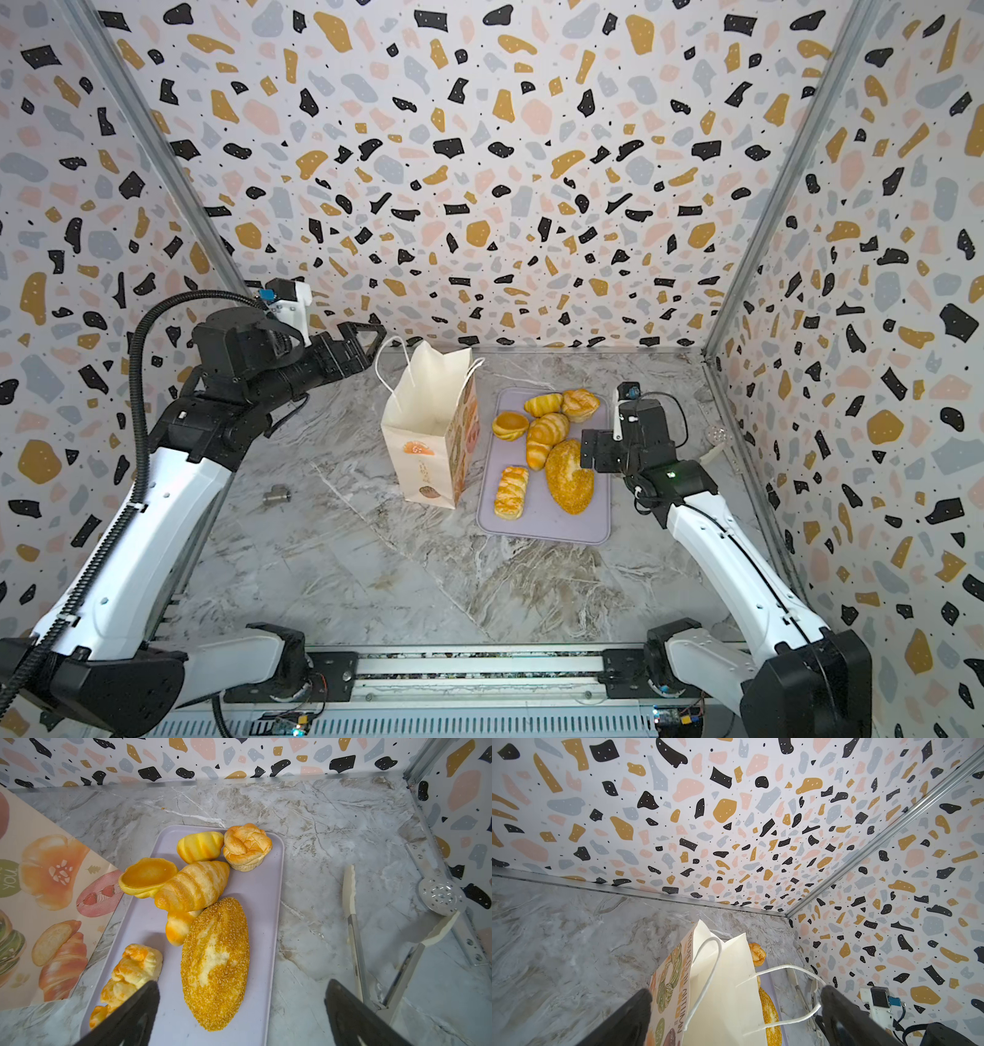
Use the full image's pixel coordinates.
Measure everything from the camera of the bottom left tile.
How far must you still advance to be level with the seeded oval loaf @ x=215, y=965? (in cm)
9.8
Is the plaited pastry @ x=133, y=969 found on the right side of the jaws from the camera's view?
no
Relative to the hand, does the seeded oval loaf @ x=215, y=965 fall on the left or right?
left
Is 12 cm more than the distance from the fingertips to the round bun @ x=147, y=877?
no
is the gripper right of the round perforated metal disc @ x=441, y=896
no
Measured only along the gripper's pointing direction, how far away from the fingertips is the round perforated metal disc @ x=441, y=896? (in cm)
18.3
